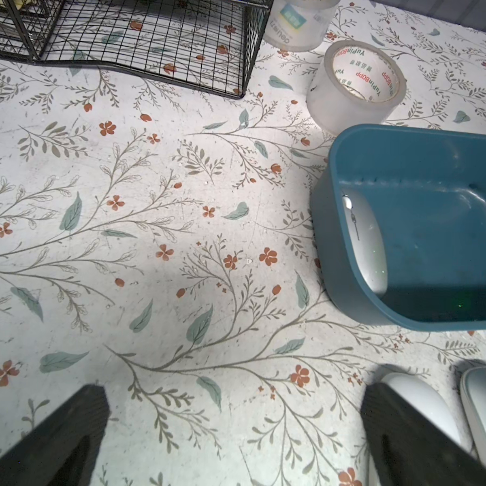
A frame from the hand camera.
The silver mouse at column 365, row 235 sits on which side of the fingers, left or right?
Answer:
right
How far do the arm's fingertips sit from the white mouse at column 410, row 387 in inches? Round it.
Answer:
7
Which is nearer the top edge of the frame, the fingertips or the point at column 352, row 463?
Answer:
the fingertips
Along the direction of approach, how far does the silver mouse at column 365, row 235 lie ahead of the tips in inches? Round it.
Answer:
6
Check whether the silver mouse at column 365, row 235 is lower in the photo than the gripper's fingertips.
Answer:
no
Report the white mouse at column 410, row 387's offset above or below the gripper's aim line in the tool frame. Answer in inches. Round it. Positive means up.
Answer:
-4
